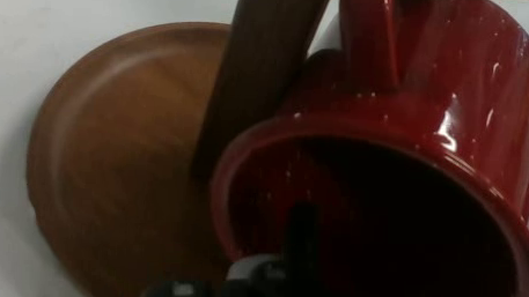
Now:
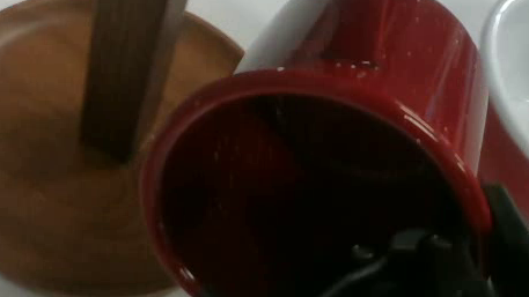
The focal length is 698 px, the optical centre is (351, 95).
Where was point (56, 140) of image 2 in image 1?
[164, 175]
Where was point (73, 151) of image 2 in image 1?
[181, 187]
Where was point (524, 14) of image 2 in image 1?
out of view
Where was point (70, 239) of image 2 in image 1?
[181, 279]
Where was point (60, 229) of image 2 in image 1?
[172, 268]
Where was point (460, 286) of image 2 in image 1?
on the gripper
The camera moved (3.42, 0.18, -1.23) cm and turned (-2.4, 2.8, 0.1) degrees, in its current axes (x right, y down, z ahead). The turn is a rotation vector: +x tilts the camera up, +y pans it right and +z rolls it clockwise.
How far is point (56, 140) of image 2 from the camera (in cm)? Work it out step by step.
Same point in image 1: (164, 175)
Lens distortion: small
Without the rotation = (164, 175) rotated by (2.4, -2.8, -0.1) degrees = (128, 147)
Disparity in x = 128 - 56 = 72 px
Pixels from centre = 128 - 351 = -223 px
Depth = (focal length * move right - pixels from centre * move ahead) / disparity = (698 * 3.42 - (-223) * (-1.23)) / 72 = (2387.16 - 274.29) / 72 = 2112.87 / 72 = 29.3 cm
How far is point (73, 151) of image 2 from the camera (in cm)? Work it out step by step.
Same point in image 1: (181, 187)
Lens distortion: small
Without the rotation = (181, 187) rotated by (2.4, -2.8, -0.1) degrees = (145, 159)
Disparity in x = 145 - 73 = 72 px
Pixels from centre = 145 - 351 = -206 px
Depth = (focal length * move right - pixels from centre * move ahead) / disparity = (698 * 3.42 - (-206) * (-1.23)) / 72 = (2387.16 - 253.38) / 72 = 2133.78 / 72 = 29.6 cm
